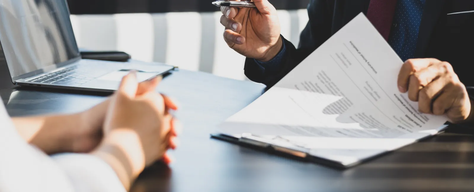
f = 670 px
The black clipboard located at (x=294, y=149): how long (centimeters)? 30.5 centimetres
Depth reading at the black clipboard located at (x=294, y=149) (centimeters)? 87.9 centimetres
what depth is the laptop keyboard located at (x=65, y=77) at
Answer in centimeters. 126.5 centimetres
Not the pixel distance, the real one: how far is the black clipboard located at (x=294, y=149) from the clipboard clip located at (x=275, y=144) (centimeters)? 2.7 centimetres
